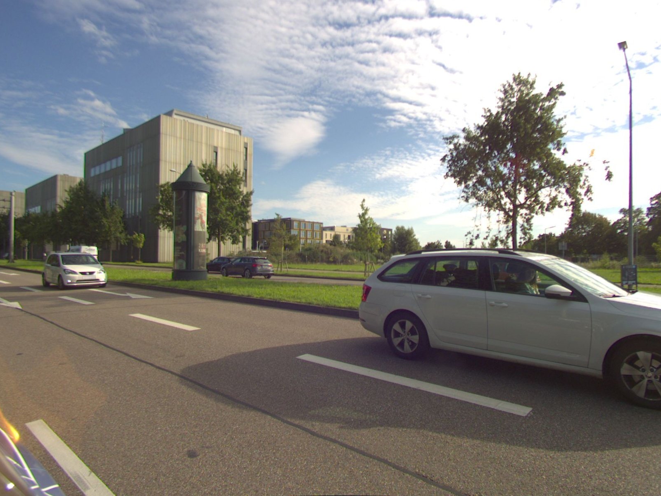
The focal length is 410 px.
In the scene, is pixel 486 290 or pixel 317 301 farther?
pixel 317 301

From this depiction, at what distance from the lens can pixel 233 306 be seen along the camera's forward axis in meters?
11.4

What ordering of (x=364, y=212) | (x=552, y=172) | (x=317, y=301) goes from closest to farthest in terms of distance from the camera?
(x=317, y=301), (x=552, y=172), (x=364, y=212)

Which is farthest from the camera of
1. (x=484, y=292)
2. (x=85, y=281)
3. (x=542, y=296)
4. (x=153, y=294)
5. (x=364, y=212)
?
(x=364, y=212)

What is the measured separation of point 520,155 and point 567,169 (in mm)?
2304

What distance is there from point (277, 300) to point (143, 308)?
11.9 ft

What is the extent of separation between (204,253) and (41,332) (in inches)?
436

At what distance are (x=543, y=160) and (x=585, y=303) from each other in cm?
1922

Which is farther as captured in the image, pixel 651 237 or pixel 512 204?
pixel 651 237

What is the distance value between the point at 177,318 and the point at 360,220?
20.4 m

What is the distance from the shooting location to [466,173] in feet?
79.4

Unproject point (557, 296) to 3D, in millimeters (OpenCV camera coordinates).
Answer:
(2390, 494, 4257)

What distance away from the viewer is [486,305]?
4.71 meters

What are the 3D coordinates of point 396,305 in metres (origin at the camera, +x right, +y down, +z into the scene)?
(0.90, 0.76, 5.57)

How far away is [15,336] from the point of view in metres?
7.80

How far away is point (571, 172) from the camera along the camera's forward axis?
19.9 meters

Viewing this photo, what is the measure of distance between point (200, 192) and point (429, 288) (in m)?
15.5

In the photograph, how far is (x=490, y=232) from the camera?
25.9 m

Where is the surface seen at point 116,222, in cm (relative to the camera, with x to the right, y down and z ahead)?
(-3269, -384, 6418)

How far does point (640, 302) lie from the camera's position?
4025mm

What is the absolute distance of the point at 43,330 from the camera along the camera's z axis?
8309mm

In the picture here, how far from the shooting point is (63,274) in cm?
1715

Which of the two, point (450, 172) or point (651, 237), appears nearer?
point (450, 172)
